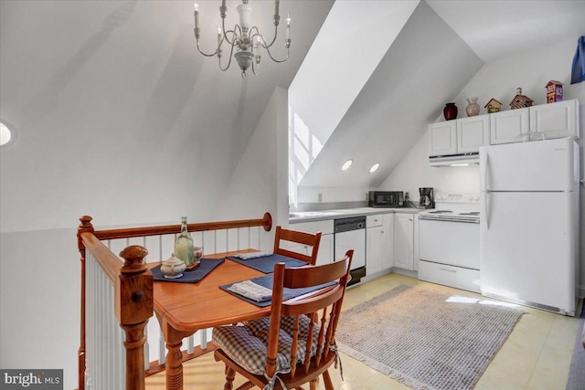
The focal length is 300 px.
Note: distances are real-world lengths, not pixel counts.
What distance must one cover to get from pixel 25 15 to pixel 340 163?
3202 mm

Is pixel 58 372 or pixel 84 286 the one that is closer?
pixel 84 286

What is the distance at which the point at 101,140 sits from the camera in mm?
2146

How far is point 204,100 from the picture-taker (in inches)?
93.4

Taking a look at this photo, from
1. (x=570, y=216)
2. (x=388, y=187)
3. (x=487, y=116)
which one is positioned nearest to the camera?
(x=570, y=216)

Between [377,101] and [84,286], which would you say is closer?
[84,286]

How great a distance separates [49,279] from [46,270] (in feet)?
0.25

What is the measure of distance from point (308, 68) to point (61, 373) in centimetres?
360

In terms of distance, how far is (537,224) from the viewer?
2.93 meters

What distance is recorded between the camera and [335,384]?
190 centimetres

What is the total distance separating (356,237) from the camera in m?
3.60

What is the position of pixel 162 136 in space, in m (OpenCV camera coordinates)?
(-1.05, -0.47, 2.38)

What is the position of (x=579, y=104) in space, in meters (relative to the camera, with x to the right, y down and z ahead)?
(3.21, -1.01, 3.30)

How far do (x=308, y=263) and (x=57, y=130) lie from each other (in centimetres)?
187

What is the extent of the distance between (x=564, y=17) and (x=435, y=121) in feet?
5.53

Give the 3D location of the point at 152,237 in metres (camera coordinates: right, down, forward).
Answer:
(-1.33, 0.41, 2.81)

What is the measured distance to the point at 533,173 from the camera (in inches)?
116

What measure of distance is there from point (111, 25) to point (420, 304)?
3.54 m

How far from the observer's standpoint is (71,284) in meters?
2.38

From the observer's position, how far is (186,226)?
1.65 meters

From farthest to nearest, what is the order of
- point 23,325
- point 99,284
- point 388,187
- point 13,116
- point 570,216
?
point 388,187 > point 570,216 > point 23,325 > point 13,116 > point 99,284

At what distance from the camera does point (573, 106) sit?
3055mm

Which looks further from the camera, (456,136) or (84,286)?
(456,136)
